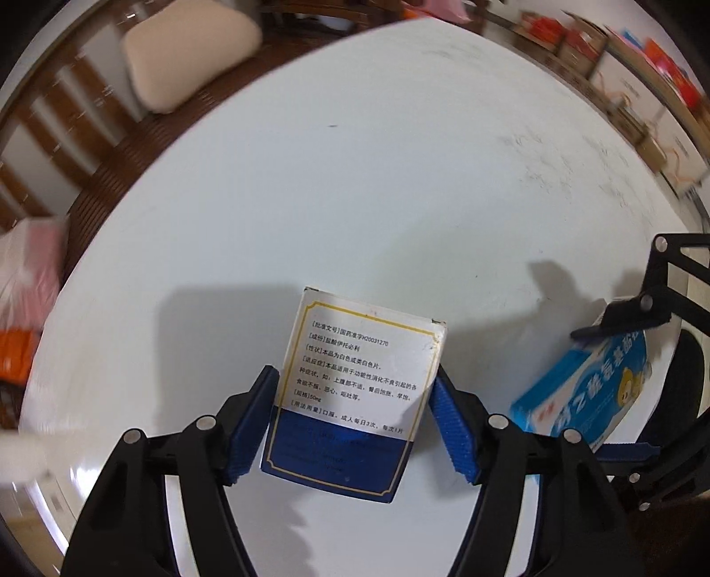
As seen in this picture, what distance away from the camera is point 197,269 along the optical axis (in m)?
0.155

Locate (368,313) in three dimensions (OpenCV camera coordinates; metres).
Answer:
(0.006, 0.006, 0.104)

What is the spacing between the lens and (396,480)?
0.301 ft

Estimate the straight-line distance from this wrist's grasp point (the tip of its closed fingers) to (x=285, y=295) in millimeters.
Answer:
54

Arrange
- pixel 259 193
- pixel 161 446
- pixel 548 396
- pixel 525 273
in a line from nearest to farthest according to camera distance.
pixel 161 446
pixel 548 396
pixel 525 273
pixel 259 193

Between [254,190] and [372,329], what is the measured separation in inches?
5.00

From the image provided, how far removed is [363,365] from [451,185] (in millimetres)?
124

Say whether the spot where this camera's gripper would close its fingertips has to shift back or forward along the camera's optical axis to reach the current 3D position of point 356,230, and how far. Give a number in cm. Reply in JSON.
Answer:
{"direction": "forward", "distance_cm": 2.0}

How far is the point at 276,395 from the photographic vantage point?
0.326 feet

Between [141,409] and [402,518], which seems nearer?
[402,518]

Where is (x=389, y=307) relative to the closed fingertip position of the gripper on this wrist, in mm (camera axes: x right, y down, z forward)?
(20, -30, 9)

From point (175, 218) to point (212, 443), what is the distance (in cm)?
17.1

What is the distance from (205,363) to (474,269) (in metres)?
0.164

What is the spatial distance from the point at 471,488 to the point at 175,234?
251mm

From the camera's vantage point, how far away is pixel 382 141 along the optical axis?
0.165m

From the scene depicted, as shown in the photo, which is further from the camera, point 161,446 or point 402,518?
point 402,518

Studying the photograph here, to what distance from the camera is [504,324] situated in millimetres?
132

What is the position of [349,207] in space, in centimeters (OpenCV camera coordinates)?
(-0.1, -5.3, 15.5)

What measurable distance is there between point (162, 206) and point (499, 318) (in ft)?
0.824

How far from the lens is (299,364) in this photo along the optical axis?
0.101 meters

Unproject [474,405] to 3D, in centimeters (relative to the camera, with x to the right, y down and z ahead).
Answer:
(4.2, 3.6, 8.1)

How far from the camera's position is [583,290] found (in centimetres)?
13.1

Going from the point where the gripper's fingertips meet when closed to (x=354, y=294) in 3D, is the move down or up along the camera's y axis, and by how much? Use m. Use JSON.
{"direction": "up", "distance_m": 0.037}

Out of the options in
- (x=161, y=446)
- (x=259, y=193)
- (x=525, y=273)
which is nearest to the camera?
(x=161, y=446)

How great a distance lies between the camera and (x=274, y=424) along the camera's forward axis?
0.097 metres

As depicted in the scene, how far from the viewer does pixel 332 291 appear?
0.474 feet
